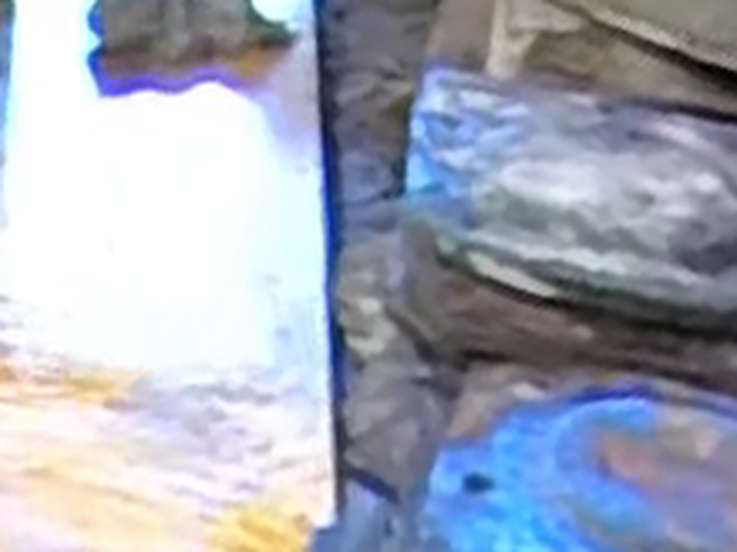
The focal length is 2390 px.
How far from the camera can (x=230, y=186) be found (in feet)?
4.830

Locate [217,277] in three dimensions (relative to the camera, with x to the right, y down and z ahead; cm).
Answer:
(-9.2, 0.1, 147.0)

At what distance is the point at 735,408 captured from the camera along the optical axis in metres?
0.847

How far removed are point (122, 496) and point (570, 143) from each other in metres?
0.339

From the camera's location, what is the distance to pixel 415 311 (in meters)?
0.892

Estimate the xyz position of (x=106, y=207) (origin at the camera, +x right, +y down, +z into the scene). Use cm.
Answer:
(-16.2, -4.2, 147.7)

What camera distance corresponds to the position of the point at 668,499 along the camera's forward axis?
2.607 ft

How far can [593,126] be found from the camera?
944mm

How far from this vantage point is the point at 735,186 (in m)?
0.925

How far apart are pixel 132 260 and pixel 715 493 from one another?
72.6 cm

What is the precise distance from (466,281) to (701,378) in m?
0.089

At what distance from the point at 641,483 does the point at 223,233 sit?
0.700m

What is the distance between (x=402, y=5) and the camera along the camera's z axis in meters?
1.572

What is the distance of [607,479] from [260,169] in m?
0.708

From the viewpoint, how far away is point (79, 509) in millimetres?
1147

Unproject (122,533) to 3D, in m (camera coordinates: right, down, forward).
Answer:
(-0.116, 0.122, 1.138)

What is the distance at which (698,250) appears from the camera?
0.893 metres
